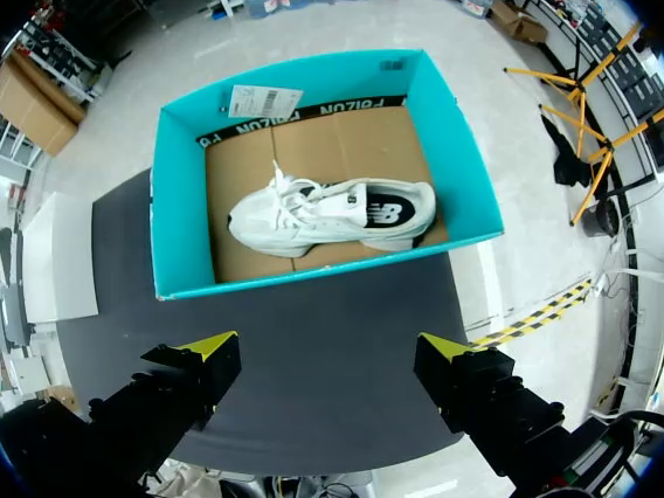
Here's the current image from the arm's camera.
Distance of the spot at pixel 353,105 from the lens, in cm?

38.8 cm

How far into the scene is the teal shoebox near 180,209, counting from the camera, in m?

0.309 m

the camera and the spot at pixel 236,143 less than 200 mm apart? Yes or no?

No

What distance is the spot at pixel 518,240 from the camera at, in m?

0.375 m

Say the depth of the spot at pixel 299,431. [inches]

13.9 in

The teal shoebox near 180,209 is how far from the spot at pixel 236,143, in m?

0.176 m

